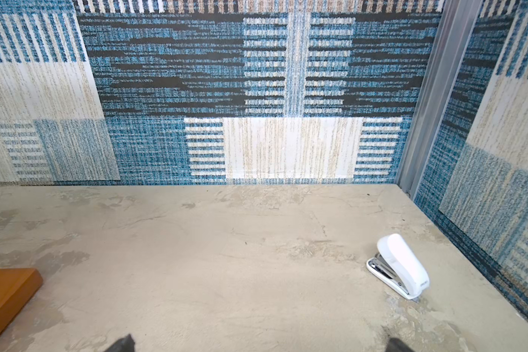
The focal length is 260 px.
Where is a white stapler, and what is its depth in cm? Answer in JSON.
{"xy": [394, 265], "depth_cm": 26.4}
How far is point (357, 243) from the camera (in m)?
0.34
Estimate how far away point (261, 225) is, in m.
0.37
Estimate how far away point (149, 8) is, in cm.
38.2
